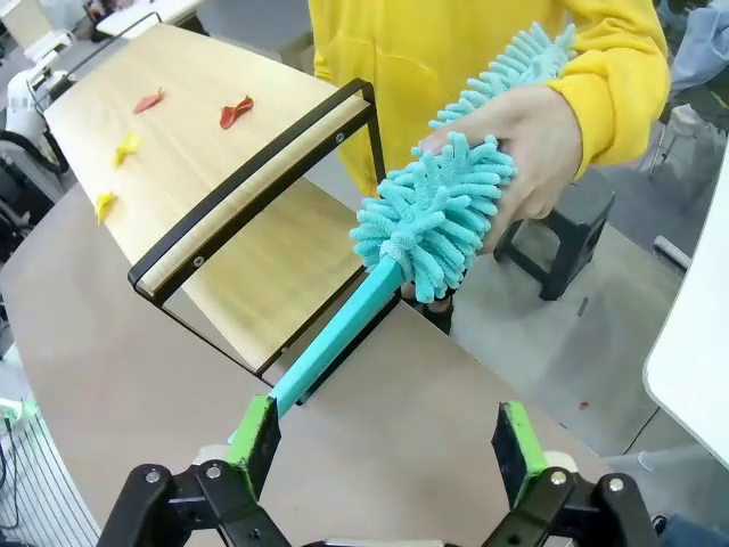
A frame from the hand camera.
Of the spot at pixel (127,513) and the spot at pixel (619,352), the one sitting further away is the spot at pixel (619,352).
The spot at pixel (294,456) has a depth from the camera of 20.3 inches.
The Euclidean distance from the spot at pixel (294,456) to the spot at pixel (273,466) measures 1.3 inches.
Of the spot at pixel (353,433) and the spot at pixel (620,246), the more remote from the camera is the spot at pixel (620,246).
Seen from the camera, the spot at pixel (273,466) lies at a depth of 20.4 inches.
